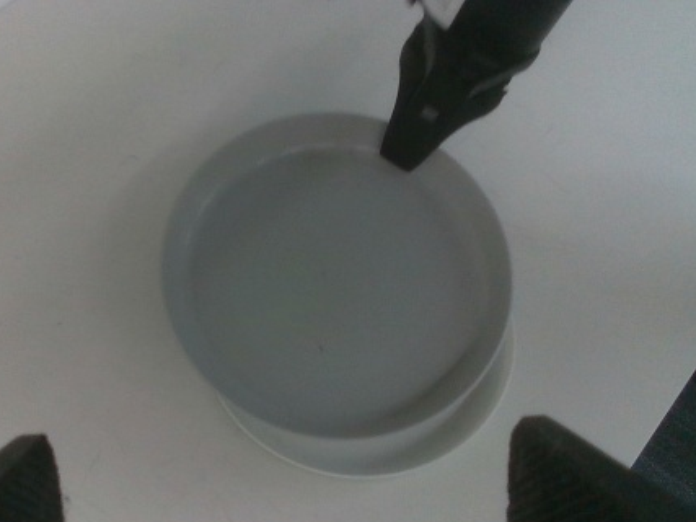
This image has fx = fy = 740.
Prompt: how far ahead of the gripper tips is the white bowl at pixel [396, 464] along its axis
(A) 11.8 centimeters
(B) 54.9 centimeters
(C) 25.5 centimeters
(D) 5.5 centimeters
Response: C

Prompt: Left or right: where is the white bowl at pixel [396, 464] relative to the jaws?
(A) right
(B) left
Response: A

